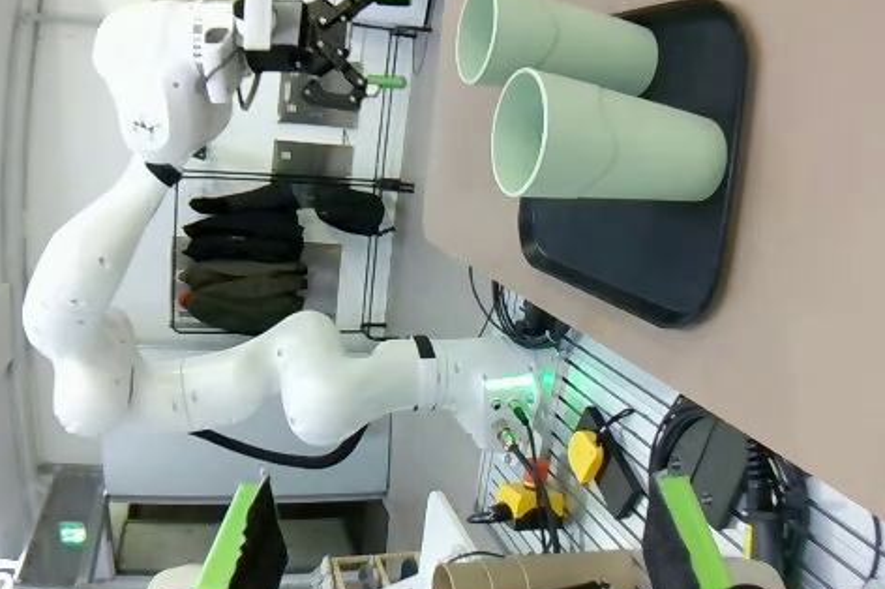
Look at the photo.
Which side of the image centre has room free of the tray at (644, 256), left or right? left
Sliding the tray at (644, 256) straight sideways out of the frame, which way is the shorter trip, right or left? right
